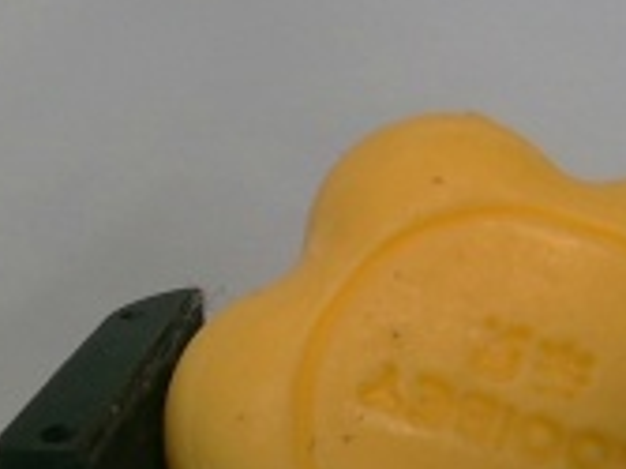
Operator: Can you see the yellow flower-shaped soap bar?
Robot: yes
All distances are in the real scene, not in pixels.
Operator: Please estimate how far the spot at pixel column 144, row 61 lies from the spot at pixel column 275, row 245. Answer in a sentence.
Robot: The direct distance between the spot at pixel column 144, row 61 and the spot at pixel column 275, row 245 works out to 54 mm.
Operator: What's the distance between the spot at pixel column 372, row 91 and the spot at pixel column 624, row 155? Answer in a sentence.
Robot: Measured in 3D, the distance from the spot at pixel column 372, row 91 to the spot at pixel column 624, row 155 is 56 mm.
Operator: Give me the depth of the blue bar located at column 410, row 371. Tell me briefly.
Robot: The camera can't see the blue bar from here.
